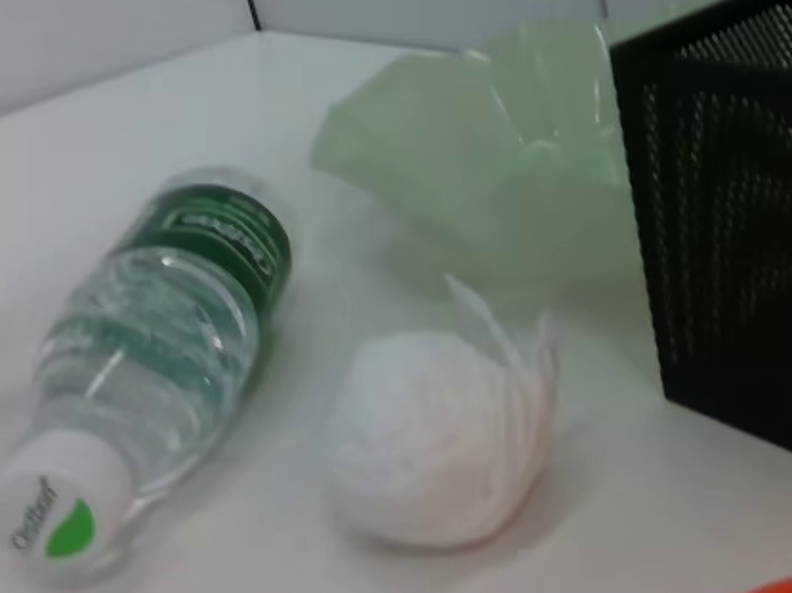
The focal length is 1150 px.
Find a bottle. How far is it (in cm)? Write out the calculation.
Position in the image: (149, 351)
Opposite edges: (56, 323), (226, 423)
Span in the image = sqrt((226 - 56)**2 + (423 - 323)**2) = 197 px
Real span ~ 5.8 cm
Distance = focal length * real span / span in the image = 1150 * 5.8 / 197 = 33.9 cm
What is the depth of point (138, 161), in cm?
67.1
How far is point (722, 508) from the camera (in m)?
0.29
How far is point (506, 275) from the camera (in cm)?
42.8
